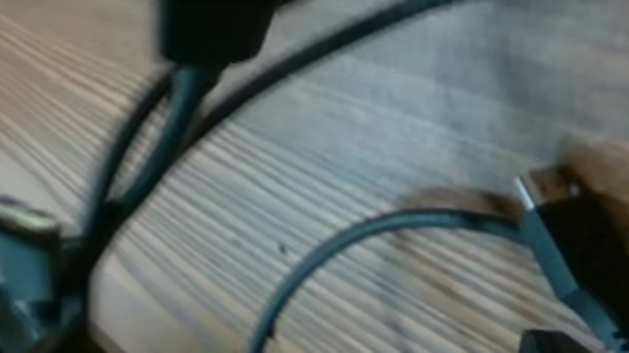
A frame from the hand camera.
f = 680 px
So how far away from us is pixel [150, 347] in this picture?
Around 16.4 inches
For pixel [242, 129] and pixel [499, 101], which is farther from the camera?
Pixel [242, 129]
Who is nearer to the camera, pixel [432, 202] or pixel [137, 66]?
Pixel [432, 202]
